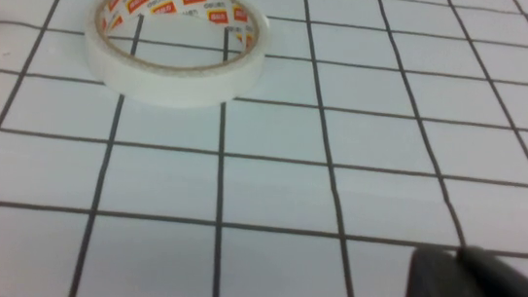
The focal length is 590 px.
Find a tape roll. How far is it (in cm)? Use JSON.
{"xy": [177, 41], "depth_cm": 31.7}
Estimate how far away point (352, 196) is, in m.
0.252
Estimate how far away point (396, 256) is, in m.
0.232
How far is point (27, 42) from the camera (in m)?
0.301
